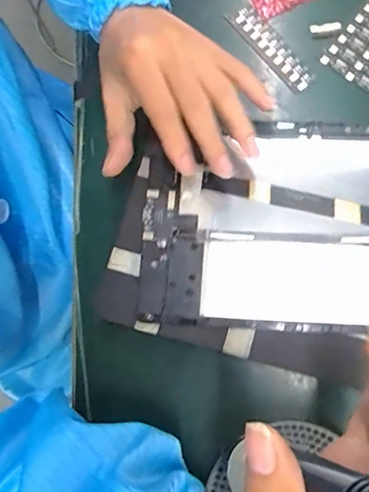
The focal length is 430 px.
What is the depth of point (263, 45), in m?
0.347
